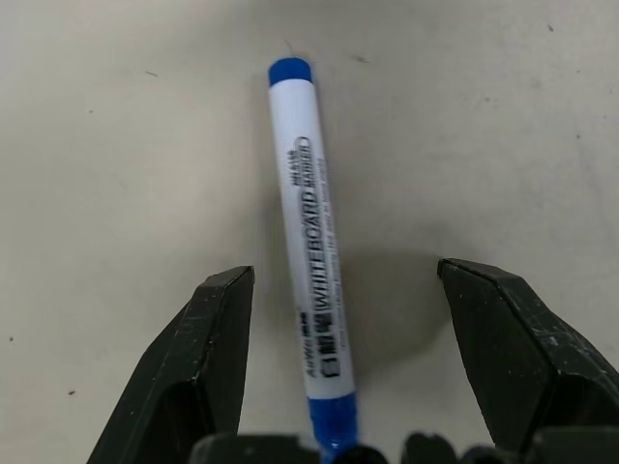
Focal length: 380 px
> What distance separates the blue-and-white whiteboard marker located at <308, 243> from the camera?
4.1 inches.
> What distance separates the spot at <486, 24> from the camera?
4.4 inches.
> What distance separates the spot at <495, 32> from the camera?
4.3 inches.
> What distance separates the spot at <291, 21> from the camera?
4.6 inches.
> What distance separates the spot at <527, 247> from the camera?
4.1 inches.
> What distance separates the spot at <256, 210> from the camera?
4.5 inches.
